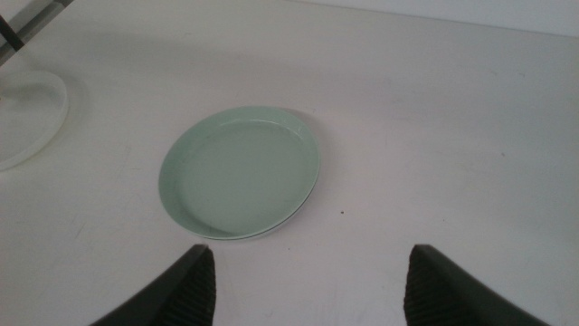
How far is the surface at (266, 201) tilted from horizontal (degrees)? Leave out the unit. 2
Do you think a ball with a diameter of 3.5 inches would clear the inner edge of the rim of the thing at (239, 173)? yes
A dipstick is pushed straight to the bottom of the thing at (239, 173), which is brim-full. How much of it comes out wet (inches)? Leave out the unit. 0.6
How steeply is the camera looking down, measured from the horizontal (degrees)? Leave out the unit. 54
